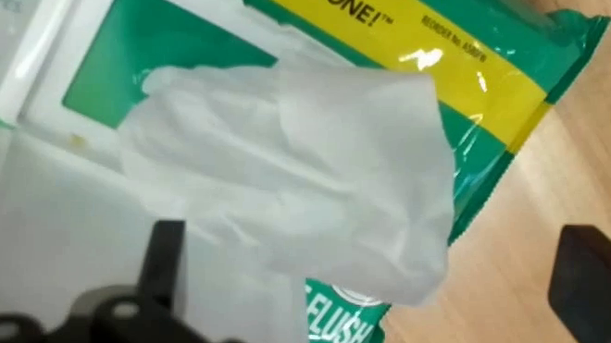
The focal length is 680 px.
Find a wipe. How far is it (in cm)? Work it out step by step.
Location: (295, 154)
Endpoints: (122, 144), (450, 195)
Apparent size = √((450 - 122)² + (195 - 144)²) = 332 px
Real size ≈ 8.7 cm
Depth = focal length × real size / apparent size = 680 × 8.7 / 332 = 17.8 cm
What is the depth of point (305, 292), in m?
0.224
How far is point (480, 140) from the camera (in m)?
0.227
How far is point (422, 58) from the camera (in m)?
0.210
